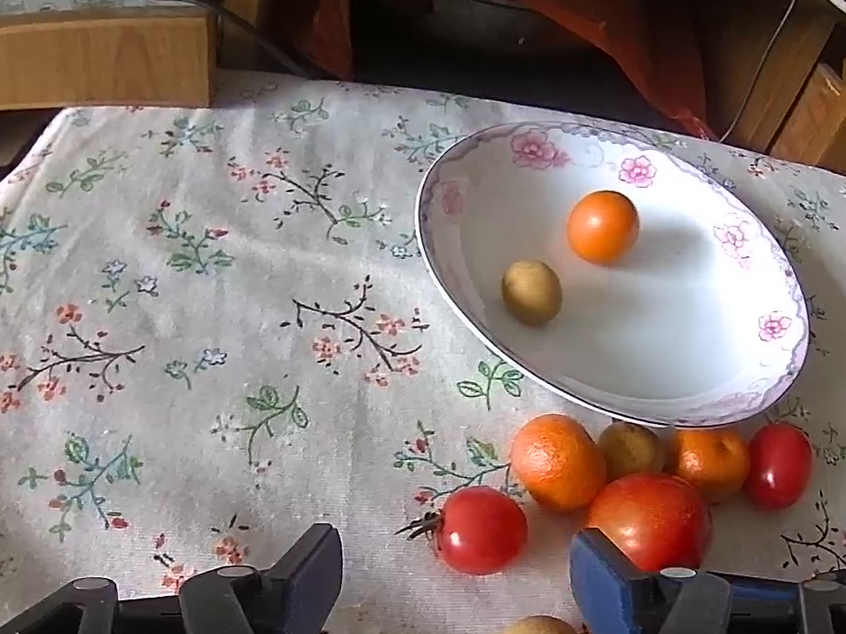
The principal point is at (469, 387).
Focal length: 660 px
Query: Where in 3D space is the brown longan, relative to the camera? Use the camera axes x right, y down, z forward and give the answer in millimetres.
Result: (28, -39, 263)
